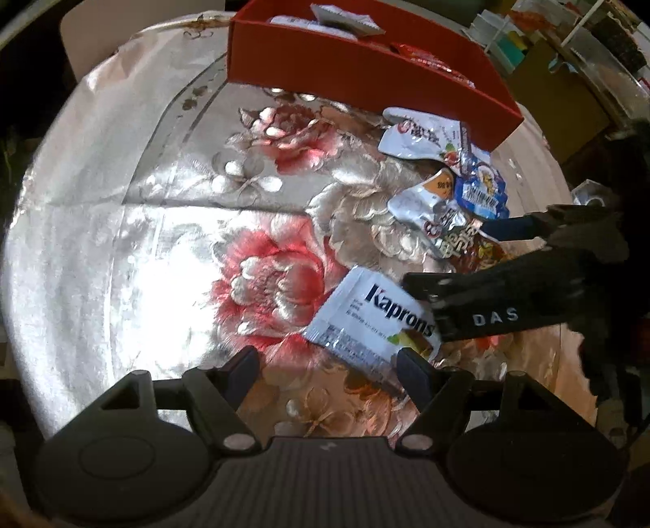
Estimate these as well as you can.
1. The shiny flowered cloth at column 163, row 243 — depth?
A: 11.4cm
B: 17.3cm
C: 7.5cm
B
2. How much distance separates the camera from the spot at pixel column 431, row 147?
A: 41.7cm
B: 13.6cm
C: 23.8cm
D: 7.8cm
C
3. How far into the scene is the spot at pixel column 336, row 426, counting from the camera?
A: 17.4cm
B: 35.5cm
A
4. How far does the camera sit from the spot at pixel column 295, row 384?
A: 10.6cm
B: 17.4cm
B
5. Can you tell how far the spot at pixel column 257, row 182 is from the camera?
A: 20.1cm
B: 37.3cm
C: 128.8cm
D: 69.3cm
A
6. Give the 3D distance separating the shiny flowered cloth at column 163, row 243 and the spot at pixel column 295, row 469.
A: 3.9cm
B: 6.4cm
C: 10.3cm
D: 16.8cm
D
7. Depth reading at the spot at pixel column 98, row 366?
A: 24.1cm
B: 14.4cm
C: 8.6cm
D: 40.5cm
B
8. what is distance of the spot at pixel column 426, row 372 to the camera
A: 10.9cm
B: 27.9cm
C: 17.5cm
A
